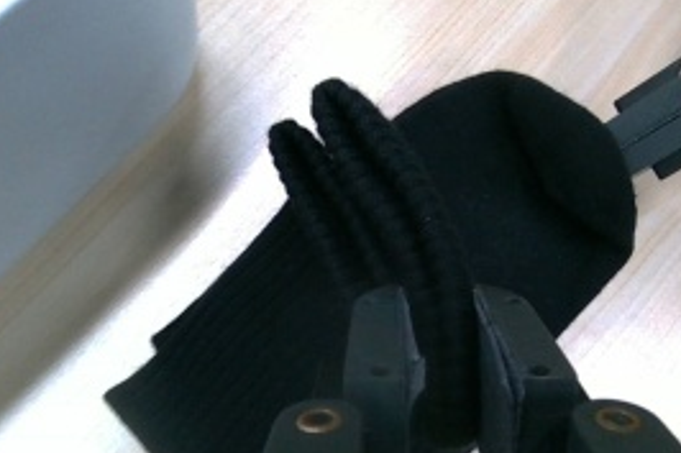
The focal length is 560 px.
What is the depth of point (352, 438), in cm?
6.7
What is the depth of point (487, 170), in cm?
16.8
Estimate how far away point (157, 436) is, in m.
0.15
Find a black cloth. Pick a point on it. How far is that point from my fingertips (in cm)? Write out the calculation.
Where the fingertips would meet: pixel (431, 334), depth ≈ 11.4 cm
Black cloth: pixel (513, 154), depth ≈ 17.1 cm
Ahead = object depth - fingertip depth = 17.1 - 11.4 = 5.7 cm
Right of the fingertips ≈ 3.0 cm
Down from the fingertips ≈ -5.1 cm
Straight-line distance = √(ahead² + right² + down²) = √(5.7² + 3.0² + (-5.1)²) = 8.2 cm
